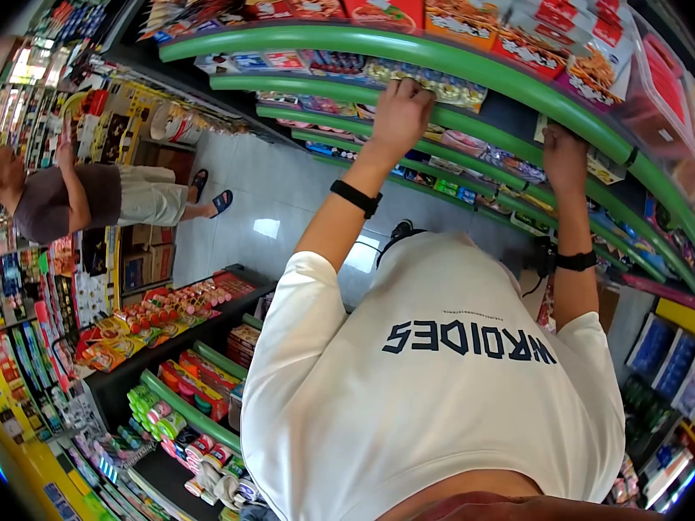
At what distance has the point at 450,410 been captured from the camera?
0.617ft

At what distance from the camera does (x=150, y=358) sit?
68.8 cm

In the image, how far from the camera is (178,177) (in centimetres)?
150.0

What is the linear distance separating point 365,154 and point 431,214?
1094mm

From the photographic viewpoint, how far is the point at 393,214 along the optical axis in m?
1.31

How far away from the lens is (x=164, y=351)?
0.74m

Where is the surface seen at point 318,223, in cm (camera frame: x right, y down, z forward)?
(-4.4, -5.6, 39.9)

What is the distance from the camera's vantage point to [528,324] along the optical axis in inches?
11.22

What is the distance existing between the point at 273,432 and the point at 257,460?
0.03 metres

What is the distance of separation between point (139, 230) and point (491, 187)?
2038mm

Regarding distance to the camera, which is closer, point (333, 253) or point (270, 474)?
point (270, 474)

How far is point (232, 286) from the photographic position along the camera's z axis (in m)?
1.35

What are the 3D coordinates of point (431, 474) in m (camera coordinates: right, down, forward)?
(0.061, 0.155, 0.139)

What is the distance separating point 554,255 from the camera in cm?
33.7

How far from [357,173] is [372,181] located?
26 millimetres

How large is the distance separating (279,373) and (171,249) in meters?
1.97

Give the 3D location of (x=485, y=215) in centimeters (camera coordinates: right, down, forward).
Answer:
(68.2, -22.1, 118.8)

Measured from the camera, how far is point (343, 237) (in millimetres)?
399

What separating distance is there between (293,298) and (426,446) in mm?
232
